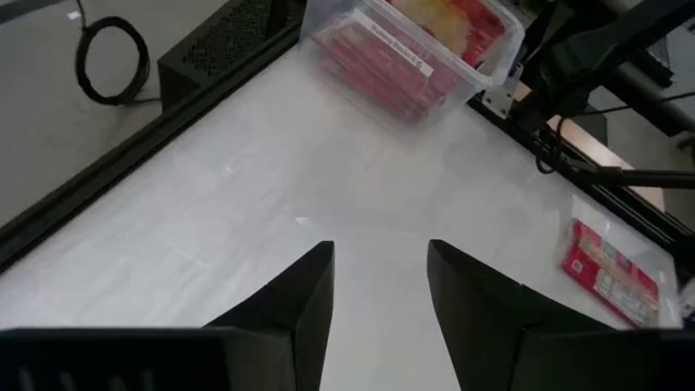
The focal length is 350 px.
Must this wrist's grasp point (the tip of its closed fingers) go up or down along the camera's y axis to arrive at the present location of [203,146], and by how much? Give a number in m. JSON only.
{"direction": "up", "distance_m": 0.076}

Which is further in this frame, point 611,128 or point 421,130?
point 611,128

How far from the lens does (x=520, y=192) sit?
0.535 metres

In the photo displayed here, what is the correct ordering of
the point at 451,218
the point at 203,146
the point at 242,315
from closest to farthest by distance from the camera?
the point at 242,315
the point at 203,146
the point at 451,218

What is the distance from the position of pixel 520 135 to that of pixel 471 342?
0.588 m

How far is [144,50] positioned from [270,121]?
1103 millimetres

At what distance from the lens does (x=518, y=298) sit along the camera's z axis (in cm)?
6.9

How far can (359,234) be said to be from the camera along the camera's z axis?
1.301 ft

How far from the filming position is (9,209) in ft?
3.220

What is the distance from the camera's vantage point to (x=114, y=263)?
0.962 ft

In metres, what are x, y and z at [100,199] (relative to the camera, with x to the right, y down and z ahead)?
(-0.223, 0.000, 0.312)

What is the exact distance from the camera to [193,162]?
36.1 centimetres

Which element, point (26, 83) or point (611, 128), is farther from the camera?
point (611, 128)

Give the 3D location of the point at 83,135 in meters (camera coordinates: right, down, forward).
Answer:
(-0.889, -0.212, 1.157)

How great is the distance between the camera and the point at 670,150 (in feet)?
8.950

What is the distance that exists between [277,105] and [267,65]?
0.066 meters

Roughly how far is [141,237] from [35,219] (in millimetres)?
75

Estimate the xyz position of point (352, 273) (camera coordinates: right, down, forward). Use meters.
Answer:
(0.002, 0.078, 0.371)

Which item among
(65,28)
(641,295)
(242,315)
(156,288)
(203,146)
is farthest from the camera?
(65,28)

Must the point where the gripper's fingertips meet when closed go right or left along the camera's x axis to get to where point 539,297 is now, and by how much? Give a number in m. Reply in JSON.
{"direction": "right", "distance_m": 0.027}

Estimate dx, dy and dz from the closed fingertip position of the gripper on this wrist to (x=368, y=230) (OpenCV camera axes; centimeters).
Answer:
(1.1, 1.7, 29.3)

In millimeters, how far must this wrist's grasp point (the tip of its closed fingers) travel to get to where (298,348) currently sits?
52

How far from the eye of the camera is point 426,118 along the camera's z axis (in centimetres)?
47.1

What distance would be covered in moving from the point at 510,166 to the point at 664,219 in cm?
32.5

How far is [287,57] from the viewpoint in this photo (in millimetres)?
481

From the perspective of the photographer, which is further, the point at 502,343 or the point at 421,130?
the point at 421,130

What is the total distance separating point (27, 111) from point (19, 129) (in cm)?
7.6
